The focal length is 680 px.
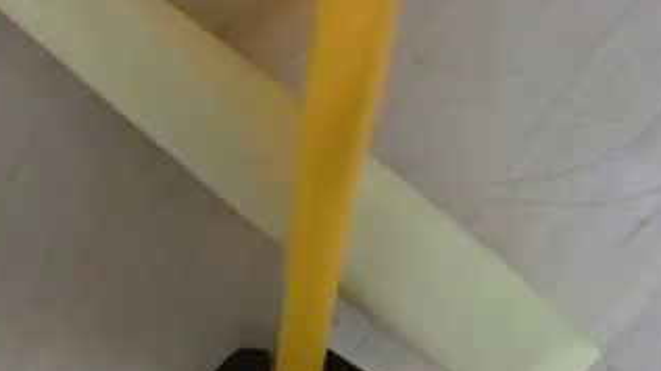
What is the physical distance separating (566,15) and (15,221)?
3.21 inches

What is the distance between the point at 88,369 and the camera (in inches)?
3.55

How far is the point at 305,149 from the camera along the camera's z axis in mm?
79

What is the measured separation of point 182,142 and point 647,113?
7.5 centimetres

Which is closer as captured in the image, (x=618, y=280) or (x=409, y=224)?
(x=409, y=224)

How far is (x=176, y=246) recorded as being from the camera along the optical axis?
92 millimetres

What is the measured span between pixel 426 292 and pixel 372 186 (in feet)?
0.051

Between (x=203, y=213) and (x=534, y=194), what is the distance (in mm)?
52

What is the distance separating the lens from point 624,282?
123 millimetres

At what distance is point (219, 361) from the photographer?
0.100 meters

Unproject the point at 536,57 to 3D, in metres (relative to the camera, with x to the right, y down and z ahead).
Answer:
(0.029, -0.018, 0.106)

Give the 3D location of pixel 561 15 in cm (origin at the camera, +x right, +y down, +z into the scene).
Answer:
(3.2, -2.3, 10.5)

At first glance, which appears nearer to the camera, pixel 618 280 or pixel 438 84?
pixel 438 84

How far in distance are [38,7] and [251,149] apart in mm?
28

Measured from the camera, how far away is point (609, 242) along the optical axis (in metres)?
0.119

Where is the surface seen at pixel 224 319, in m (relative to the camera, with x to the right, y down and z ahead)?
(-0.016, 0.020, 0.098)

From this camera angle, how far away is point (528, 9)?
10.3 centimetres

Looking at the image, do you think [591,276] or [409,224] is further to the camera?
[591,276]

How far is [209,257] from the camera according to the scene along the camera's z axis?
9.5cm

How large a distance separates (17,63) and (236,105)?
0.028 meters

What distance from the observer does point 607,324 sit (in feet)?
0.409
